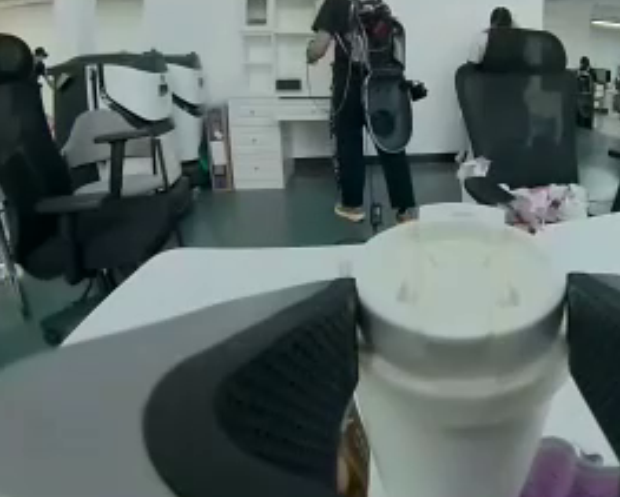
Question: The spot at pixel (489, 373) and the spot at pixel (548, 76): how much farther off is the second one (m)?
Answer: Roughly 0.88 metres

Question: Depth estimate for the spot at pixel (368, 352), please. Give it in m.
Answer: Roughly 0.11 metres

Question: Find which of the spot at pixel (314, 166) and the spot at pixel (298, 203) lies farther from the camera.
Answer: The spot at pixel (314, 166)

